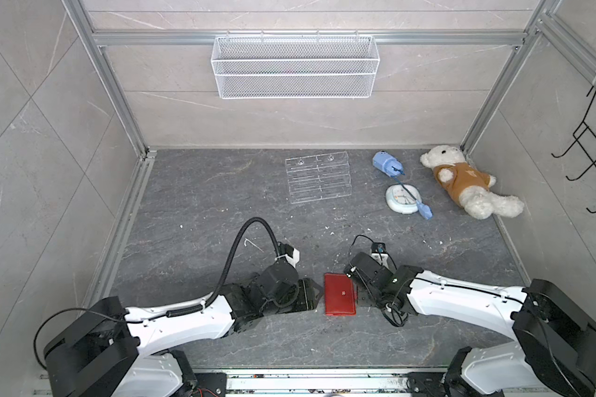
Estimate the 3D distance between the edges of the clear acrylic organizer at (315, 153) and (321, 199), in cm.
14.9
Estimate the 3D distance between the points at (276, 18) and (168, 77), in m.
0.384
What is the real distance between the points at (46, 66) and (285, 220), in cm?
72.2
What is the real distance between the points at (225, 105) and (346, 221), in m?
0.542
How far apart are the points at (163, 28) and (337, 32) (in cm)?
47.6
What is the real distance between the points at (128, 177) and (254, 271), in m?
0.611
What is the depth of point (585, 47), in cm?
76.8
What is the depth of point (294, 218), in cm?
104.8
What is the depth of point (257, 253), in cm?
97.1
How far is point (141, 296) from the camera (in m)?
0.890
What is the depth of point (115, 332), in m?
0.472
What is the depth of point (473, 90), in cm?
109.2
